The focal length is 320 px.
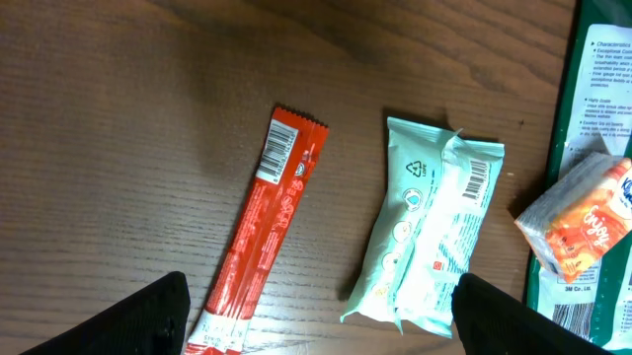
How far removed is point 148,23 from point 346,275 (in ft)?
0.599

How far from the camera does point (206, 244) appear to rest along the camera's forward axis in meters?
0.186

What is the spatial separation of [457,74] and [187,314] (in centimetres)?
19.5

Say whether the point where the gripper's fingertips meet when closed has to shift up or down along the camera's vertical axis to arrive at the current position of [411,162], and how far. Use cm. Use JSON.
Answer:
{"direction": "up", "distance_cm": 4.3}

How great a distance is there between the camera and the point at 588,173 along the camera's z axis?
0.205m

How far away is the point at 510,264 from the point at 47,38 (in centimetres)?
31.4

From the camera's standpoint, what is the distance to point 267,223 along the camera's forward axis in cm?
18.3

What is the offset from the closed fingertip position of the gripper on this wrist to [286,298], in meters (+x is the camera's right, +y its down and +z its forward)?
(-0.019, 0.043, 0.108)

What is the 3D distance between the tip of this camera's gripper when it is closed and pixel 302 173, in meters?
0.096

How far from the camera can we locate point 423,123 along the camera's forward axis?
201 millimetres

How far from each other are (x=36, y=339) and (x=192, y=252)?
9.6 cm

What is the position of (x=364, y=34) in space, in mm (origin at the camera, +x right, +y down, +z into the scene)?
(27, -83, 184)

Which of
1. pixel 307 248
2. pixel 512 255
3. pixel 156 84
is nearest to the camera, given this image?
pixel 156 84

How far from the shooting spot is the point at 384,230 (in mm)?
189

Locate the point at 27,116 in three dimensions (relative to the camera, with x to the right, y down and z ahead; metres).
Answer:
(-0.144, -0.030, 0.156)

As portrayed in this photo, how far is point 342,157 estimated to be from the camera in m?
0.194

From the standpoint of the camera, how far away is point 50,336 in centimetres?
17.8

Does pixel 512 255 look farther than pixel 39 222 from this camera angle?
Yes

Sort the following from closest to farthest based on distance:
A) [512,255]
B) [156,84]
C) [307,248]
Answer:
[156,84]
[307,248]
[512,255]

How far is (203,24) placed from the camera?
16.6cm

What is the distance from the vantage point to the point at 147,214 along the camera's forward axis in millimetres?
177

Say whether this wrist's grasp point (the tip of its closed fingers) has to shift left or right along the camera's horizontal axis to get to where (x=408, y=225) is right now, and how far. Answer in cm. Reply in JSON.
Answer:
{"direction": "right", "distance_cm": 5.2}

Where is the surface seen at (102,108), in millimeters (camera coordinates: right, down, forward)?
(-111, -36, 163)

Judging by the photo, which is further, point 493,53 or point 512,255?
point 512,255

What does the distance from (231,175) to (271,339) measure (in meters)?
0.111

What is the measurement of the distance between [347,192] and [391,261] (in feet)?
0.159
